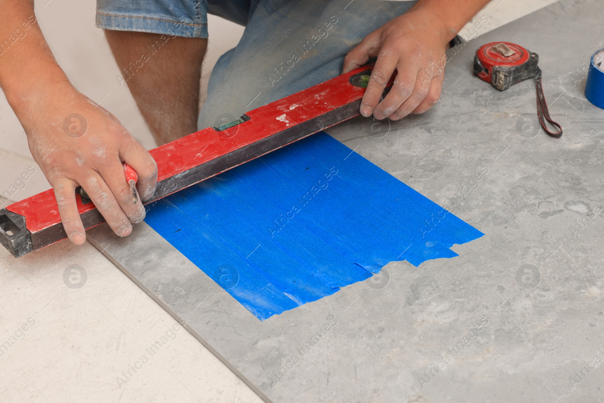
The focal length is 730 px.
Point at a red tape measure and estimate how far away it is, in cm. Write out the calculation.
Pixel: (513, 72)
Opposite edges: (486, 45), (561, 135)
Size in the image = sqrt((561 - 486)^2 + (135 - 45)^2) = 117 px
Real size: about 14.0 cm
Depth = focal length * real size / size in the image = 730 * 14.0 / 117 = 87.4 cm
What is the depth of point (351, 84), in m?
0.831
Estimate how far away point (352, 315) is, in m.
0.649
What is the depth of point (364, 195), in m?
0.752
